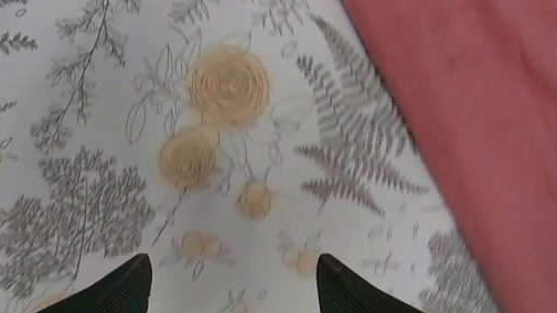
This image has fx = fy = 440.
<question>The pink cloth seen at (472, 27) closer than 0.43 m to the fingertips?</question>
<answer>Yes.</answer>
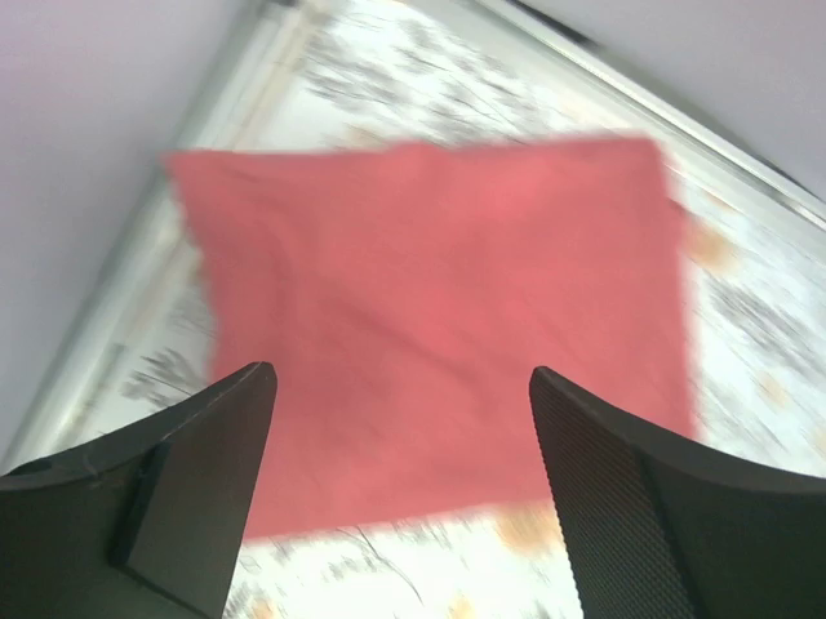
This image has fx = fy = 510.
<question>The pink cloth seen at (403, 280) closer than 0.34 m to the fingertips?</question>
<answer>Yes.</answer>
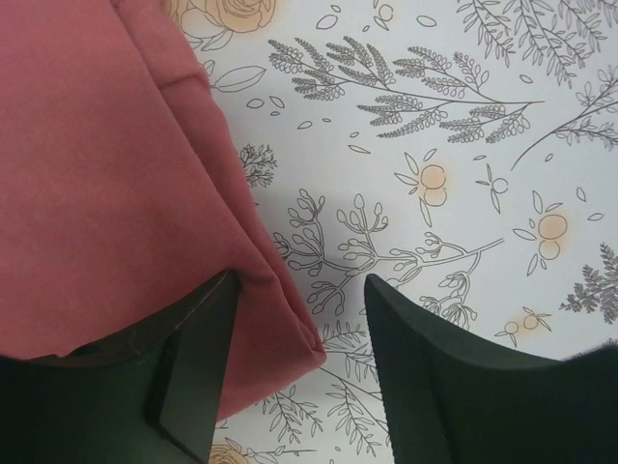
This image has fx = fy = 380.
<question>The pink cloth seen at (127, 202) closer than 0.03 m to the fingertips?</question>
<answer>No.</answer>
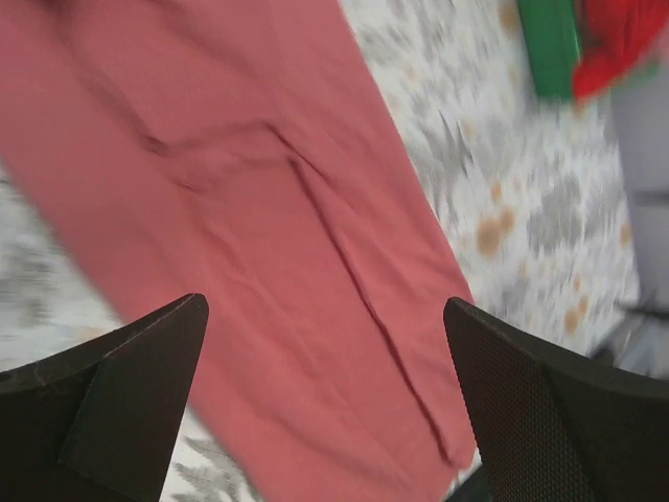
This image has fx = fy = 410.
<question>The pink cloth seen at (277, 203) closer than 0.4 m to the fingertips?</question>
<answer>Yes.</answer>
